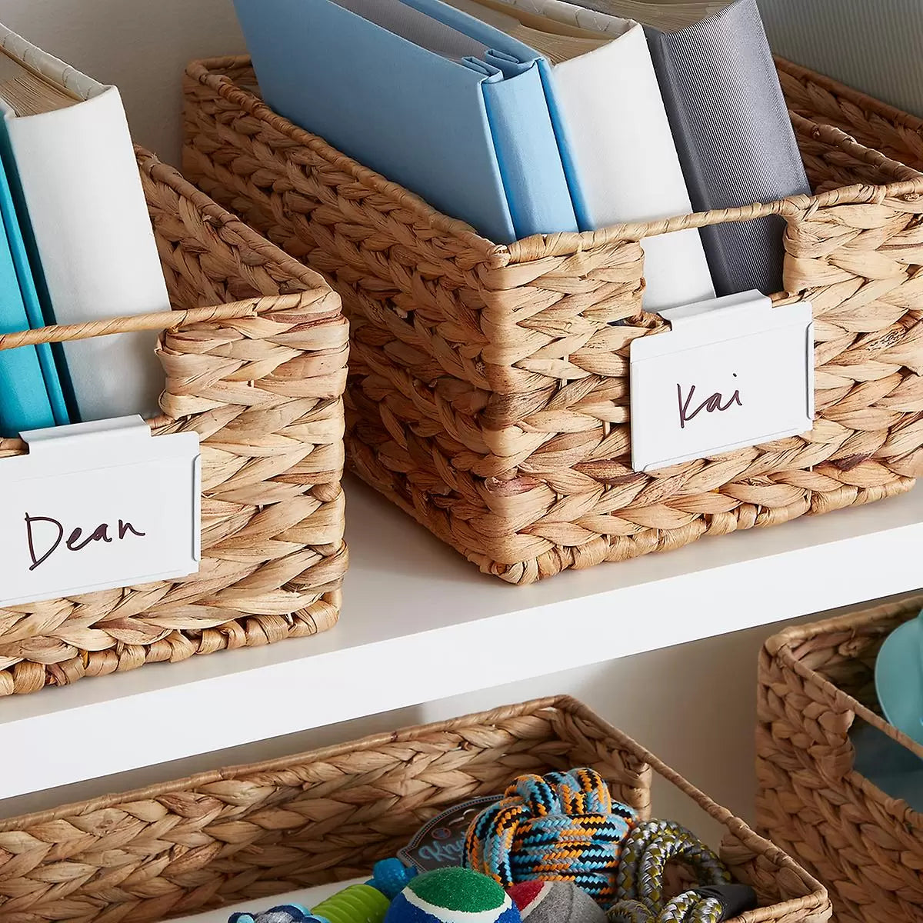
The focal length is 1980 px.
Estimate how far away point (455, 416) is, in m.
0.852
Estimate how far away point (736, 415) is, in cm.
85.7
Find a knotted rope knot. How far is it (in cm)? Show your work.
Pixel: (552, 834)
Edges: (465, 839), (633, 826)
Span in the image = √((633 - 465)² + (839 - 826)²) = 169 px
Actual span ≈ 8.4 cm
Depth = focal length × actual span / span in the image = 1980 × 8.4 / 169 = 98.4 cm
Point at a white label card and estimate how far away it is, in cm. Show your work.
Pixel: (721, 380)
Edges: (632, 430), (811, 328)
Span in the image = √((811 - 632)² + (430 - 328)²) = 206 px
Actual span ≈ 8.8 cm
Depth = focal length × actual span / span in the image = 1980 × 8.8 / 206 = 84.6 cm
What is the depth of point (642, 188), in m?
0.836
